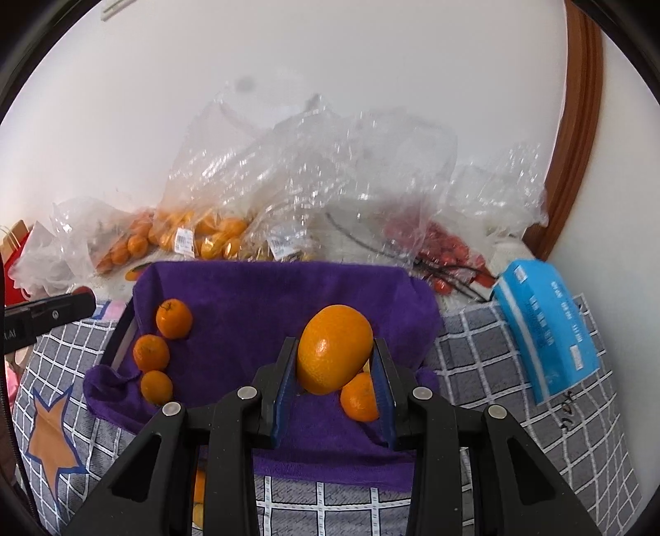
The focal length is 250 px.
### Now find how far the surface at (x=386, y=191) is from the surface at (x=420, y=215). (in metres)
~0.047m.

### Who's closer to the camera, the surface at (x=328, y=389) or the surface at (x=148, y=192)?
The surface at (x=328, y=389).

### Between the surface at (x=477, y=214) and the surface at (x=420, y=215), which is nearer the lens?
The surface at (x=420, y=215).

### camera to the surface at (x=398, y=379) distance pls
(in metres)
~0.085m.

### Say the depth of the surface at (x=386, y=191). (in metres)
~0.228m.

